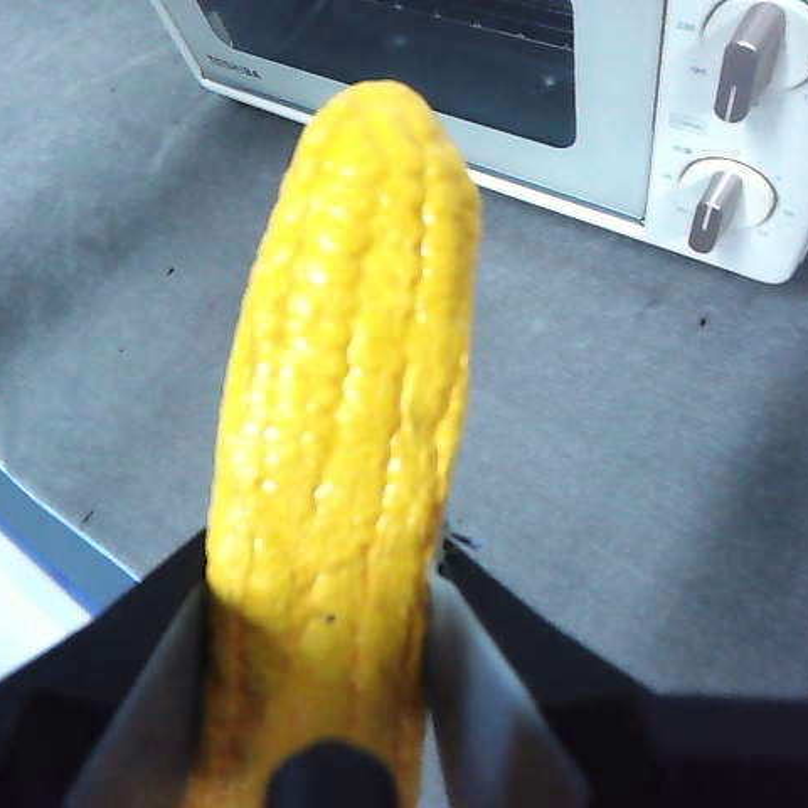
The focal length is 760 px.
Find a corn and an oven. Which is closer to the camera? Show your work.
Corn: pixel (350, 406), depth: about 10.3 cm
Oven: pixel (610, 116), depth: about 30.3 cm
Compare the depths: 10.3 < 30.3
Closer: corn
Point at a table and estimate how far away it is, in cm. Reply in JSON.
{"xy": [21, 255], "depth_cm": 52.2}
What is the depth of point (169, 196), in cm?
50.3
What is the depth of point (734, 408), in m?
0.345
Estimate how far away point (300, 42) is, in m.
0.387
